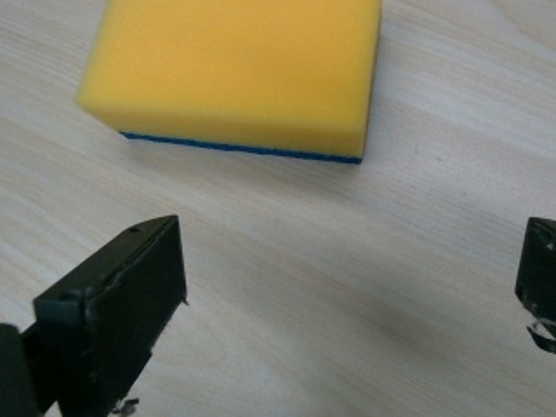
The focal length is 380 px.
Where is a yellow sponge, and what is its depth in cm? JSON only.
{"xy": [225, 73], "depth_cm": 13.6}
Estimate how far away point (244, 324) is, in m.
0.151
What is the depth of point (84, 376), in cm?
6.0
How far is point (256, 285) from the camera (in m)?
0.154
